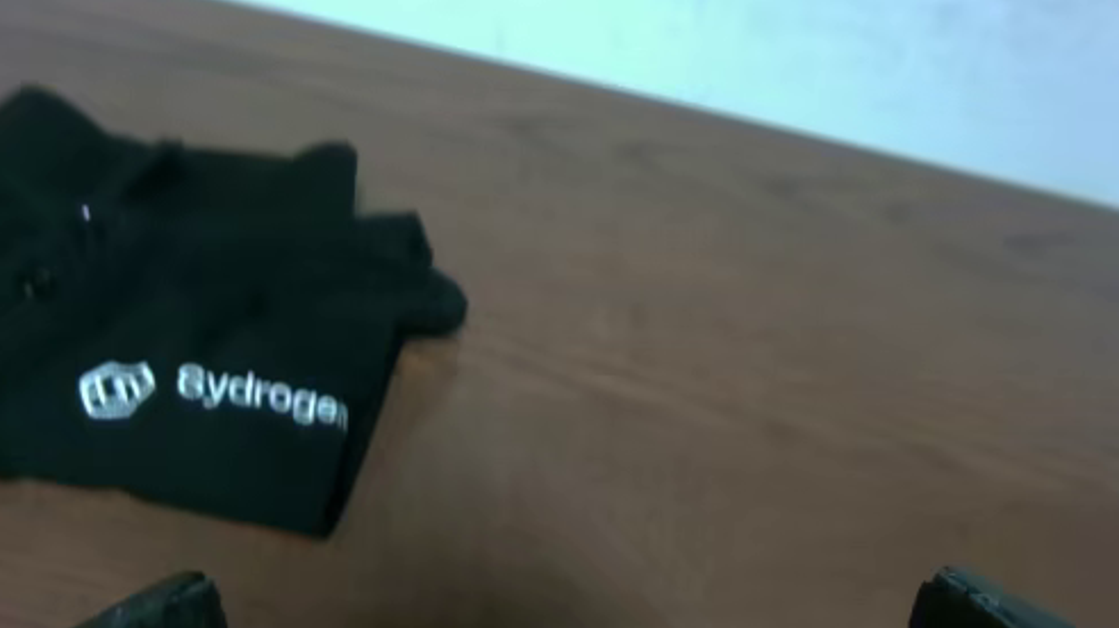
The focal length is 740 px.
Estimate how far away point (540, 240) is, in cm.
43.6
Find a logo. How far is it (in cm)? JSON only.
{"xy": [119, 383], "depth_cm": 25.2}
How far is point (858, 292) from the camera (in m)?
0.468
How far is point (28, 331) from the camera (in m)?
0.258
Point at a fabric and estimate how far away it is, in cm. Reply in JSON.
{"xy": [128, 326], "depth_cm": 27.1}
